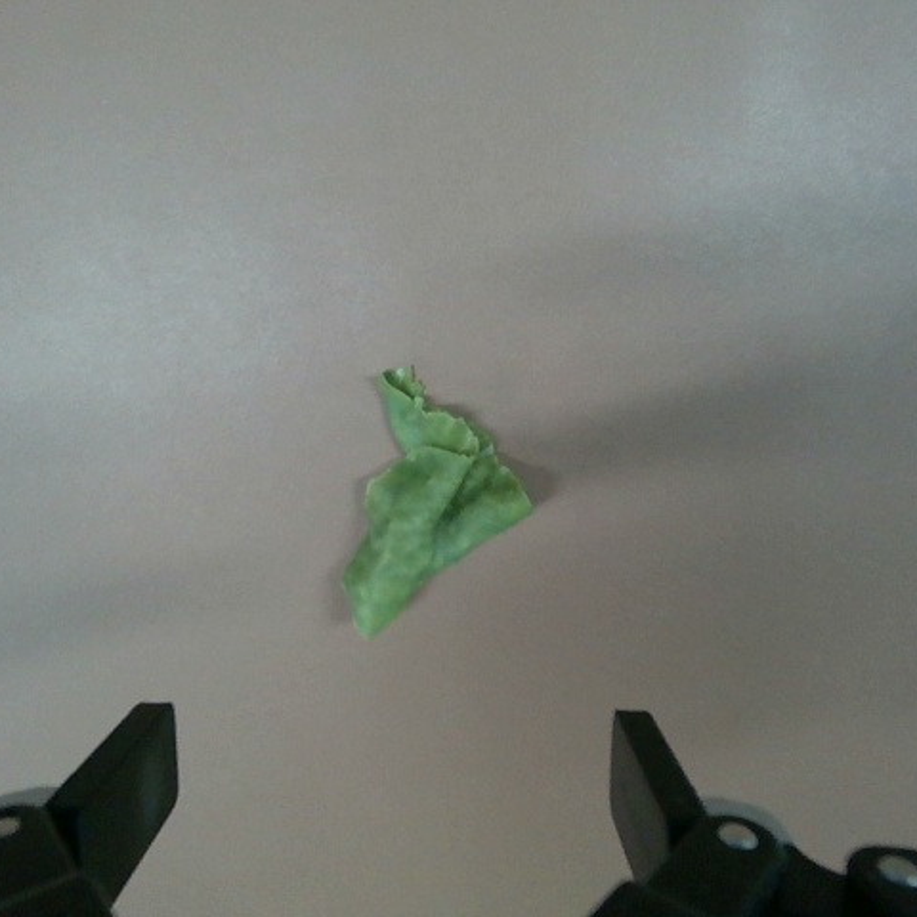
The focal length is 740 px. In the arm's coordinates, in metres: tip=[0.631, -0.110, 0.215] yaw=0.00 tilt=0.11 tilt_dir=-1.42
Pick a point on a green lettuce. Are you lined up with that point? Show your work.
Green lettuce: pixel (446, 497)
Going straight down, the gripper lands at: (412, 514)
Offset right in the image ~ 0.017 m
Offset up in the image ~ 0.007 m
Image right, in the arm's axes = (cos(yaw), sin(yaw)) = (cos(0.00), sin(0.00)) = (1.000, 0.000)
Image up, in the arm's axes = (-sin(yaw), cos(yaw)) = (0.000, 1.000)
Move = offset right * image right + offset up * image up = 0.017 * (1.000, 0.000) + 0.007 * (0.000, 1.000) = (0.017, 0.007) m
Goal = tip + move = (0.631, -0.110) + (0.017, 0.007) = (0.648, -0.103) m
Distance to move = sqrt(0.017**2 + 0.007**2) = 0.018 m
Lined up (within 0.02 m)? 0.018 < 0.02, so yes
